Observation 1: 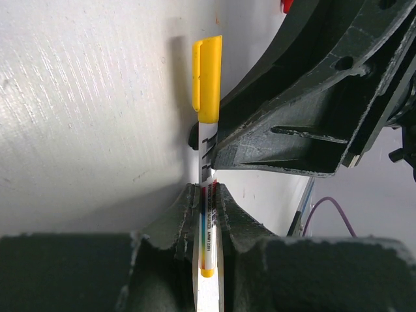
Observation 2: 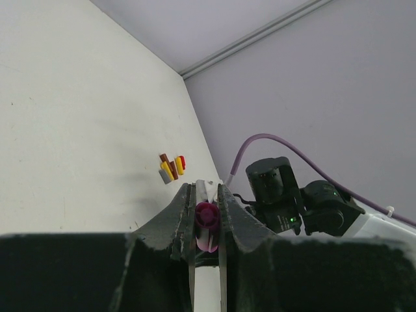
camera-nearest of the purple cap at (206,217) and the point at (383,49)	the purple cap at (206,217)
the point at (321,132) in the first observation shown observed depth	0.143 metres
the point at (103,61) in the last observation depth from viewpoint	0.479 metres
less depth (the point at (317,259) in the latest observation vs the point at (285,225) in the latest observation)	the point at (317,259) in the latest observation
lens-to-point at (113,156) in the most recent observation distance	0.397 metres
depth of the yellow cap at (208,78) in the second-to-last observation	0.121 metres
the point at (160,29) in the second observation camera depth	0.706 metres
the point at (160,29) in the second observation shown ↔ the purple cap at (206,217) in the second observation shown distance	0.722 metres
